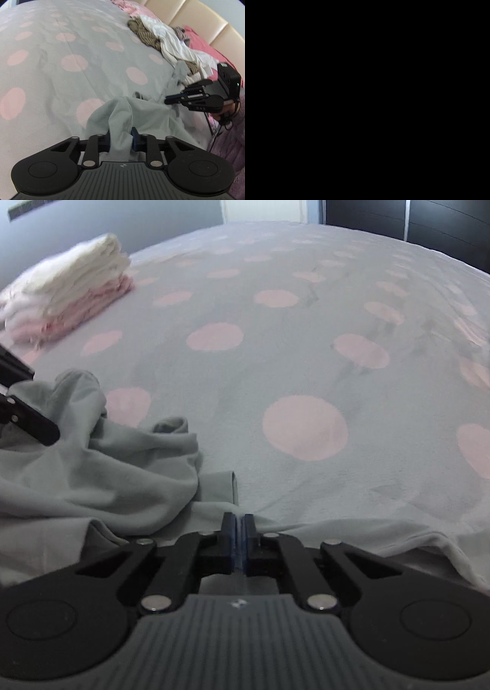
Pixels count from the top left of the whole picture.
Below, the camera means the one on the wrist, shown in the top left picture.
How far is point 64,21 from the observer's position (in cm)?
37.8

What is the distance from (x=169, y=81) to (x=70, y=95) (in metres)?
0.32

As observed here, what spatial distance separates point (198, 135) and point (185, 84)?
8.22 inches

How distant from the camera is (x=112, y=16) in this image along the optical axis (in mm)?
615

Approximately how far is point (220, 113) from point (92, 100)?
30.4 centimetres

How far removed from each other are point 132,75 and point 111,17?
1.815 ft

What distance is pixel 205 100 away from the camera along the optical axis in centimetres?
20.4

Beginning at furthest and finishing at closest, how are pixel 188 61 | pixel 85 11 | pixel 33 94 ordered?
1. pixel 85 11
2. pixel 188 61
3. pixel 33 94

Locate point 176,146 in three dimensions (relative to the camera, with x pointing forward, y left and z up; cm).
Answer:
(7.5, -4.0, -3.3)

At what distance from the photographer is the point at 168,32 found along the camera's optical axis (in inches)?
18.68

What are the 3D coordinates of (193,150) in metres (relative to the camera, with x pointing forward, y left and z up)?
(0.064, -0.049, -0.033)

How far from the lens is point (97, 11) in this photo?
23.71 inches

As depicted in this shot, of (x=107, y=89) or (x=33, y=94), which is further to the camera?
(x=107, y=89)

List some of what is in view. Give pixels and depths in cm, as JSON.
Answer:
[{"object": "grey bedspread", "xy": [64, 46], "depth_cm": 28.4}]

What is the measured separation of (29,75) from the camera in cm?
19.1

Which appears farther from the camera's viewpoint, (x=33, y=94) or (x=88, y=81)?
(x=88, y=81)

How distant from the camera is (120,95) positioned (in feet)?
0.86

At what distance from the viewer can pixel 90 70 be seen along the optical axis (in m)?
0.27
